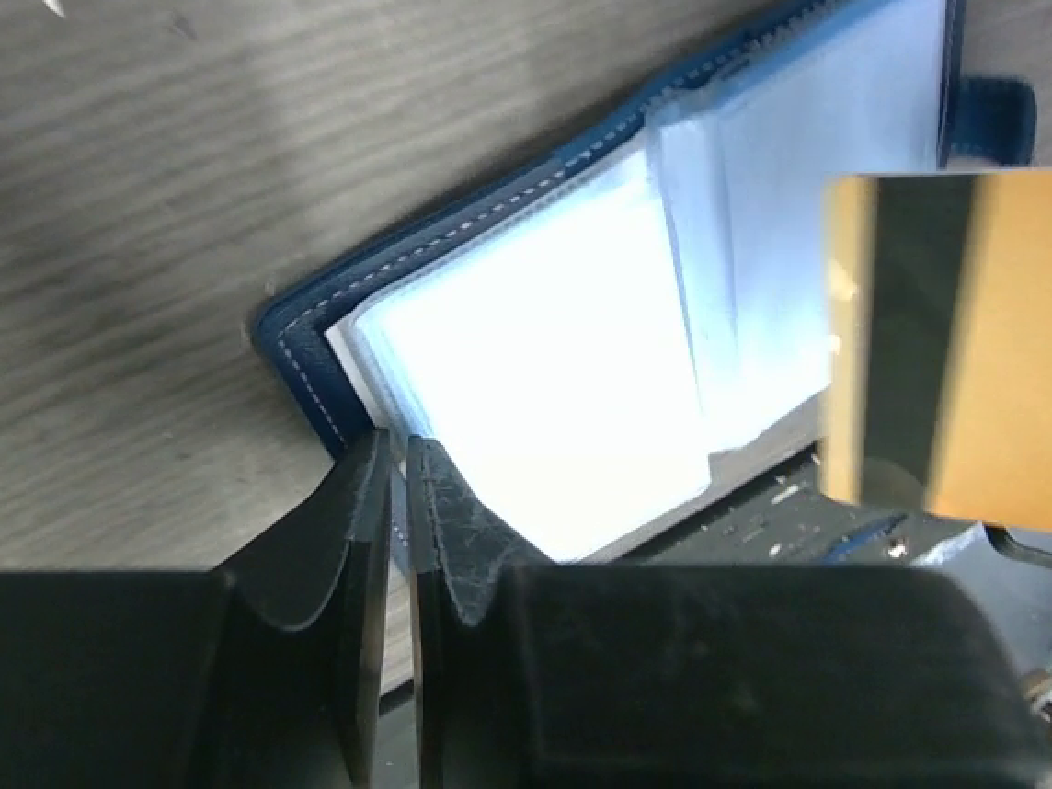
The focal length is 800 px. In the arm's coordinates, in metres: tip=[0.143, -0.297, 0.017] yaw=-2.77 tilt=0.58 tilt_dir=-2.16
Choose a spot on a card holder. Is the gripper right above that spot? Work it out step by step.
Card holder: at (330, 346)
Going straight down, the gripper lands at: (380, 434)
Gap right in the image ≈ -0.012 m
Gap up in the image ≈ 0.025 m
Image right, in the arm's axes = (cos(yaw), sin(yaw)) = (cos(-2.77), sin(-2.77)) = (-0.932, -0.363)
Image up, in the arm's axes = (-sin(yaw), cos(yaw)) = (0.363, -0.932)
Move = gap right × image right + gap up × image up = -0.012 × (-0.932, -0.363) + 0.025 × (0.363, -0.932) = (0.020, -0.019) m
Target = tip + move = (0.143, -0.297) + (0.020, -0.019) = (0.163, -0.316) m
Length of the move = √(0.020² + (-0.019)²) = 0.028 m
Lined up (within 0.02 m)? 0.028 ≥ 0.02, so no
